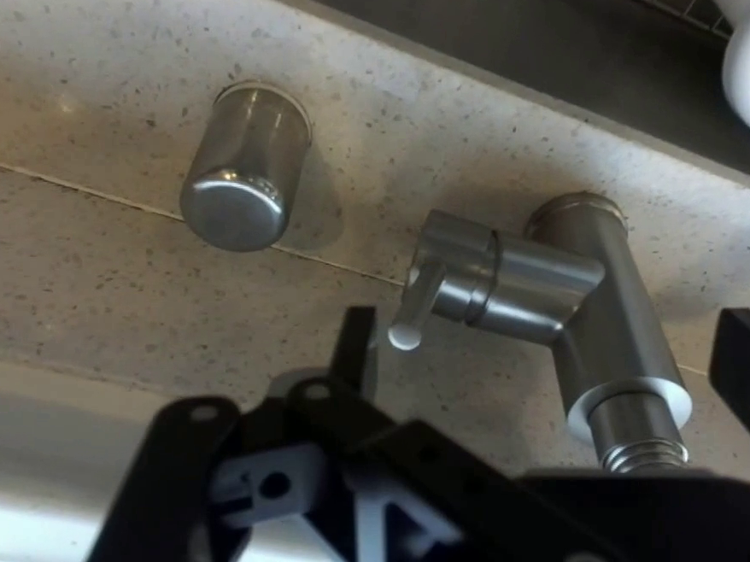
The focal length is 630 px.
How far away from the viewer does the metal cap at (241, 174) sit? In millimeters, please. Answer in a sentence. Relative to the camera, the metal cap at (241, 174) sits at a depth of 237 millimeters.
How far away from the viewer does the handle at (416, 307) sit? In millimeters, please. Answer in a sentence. Relative to the camera, the handle at (416, 307) sits at a depth of 220 millimeters.
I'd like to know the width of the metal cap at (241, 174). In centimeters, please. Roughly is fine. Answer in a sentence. For the metal cap at (241, 174), the width is 4 centimeters.
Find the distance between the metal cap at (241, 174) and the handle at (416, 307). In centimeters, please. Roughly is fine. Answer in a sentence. The distance separating the metal cap at (241, 174) and the handle at (416, 307) is roughly 8 centimeters.
